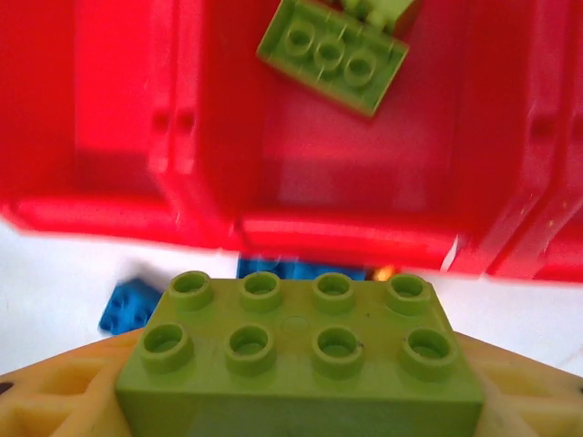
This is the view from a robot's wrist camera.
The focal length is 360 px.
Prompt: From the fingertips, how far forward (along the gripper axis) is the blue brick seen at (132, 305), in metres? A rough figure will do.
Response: 0.09 m

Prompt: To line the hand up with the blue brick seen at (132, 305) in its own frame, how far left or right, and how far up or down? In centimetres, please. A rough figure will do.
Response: Left 9 cm, down 6 cm

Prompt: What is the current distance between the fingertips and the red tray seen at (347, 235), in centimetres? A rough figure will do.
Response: 7 cm

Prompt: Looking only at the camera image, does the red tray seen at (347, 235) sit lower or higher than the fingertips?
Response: Higher

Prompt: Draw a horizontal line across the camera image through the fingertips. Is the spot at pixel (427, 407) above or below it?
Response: Below

